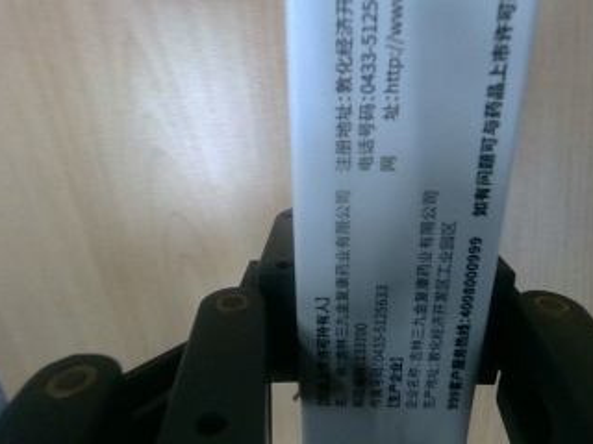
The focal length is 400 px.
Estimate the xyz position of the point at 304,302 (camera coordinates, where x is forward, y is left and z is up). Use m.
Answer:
(0.072, -0.002, -0.014)

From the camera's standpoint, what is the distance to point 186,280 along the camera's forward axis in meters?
0.203

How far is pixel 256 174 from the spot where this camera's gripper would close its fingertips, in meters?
0.083

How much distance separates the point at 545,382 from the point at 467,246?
0.023 metres

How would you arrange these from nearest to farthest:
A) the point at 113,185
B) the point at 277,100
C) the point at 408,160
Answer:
1. the point at 408,160
2. the point at 277,100
3. the point at 113,185

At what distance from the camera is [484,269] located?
0.066m

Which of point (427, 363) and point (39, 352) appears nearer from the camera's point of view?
point (427, 363)

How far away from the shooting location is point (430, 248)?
66 mm

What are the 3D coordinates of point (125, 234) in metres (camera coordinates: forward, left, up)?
(0.198, 0.081, -0.006)

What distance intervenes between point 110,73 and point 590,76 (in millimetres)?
195

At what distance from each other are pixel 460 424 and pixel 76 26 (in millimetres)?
192

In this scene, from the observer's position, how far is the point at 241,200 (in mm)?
185

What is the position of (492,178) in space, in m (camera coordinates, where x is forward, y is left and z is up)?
(0.060, -0.030, 0.007)

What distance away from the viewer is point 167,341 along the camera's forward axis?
217 millimetres

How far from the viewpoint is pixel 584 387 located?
5.2 centimetres

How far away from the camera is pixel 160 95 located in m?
0.173

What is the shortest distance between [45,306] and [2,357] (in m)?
0.047

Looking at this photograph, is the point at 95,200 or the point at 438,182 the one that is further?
the point at 95,200

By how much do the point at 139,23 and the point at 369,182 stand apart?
14.5cm

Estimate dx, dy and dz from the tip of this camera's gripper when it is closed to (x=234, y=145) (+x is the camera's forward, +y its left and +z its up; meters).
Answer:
(0.065, 0.044, 0.042)

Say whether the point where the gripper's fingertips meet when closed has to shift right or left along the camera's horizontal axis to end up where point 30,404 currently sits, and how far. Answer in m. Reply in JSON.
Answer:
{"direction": "left", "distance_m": 0.053}

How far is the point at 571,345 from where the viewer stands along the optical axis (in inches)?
2.38

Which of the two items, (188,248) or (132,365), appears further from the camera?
(132,365)

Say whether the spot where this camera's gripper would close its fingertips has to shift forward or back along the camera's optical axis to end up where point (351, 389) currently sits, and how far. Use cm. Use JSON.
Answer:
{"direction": "back", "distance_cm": 3.3}

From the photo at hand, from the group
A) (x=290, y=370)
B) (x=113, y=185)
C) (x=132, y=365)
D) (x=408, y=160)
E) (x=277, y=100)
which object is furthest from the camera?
(x=132, y=365)

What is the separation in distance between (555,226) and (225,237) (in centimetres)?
15.1

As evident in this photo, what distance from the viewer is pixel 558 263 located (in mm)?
178
